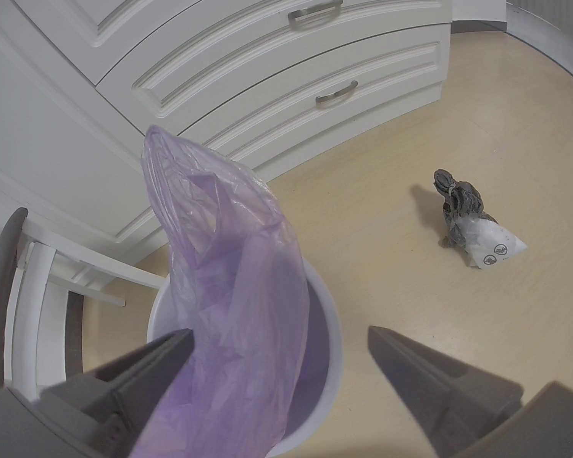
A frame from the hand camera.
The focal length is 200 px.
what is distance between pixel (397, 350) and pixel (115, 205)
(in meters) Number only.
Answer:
0.606
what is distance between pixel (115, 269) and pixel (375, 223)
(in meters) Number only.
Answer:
0.538
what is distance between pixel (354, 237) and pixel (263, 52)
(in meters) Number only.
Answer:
0.403
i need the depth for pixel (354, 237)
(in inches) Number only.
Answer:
16.2
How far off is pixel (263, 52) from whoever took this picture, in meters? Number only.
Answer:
0.281
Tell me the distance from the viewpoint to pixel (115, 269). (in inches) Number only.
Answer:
11.6
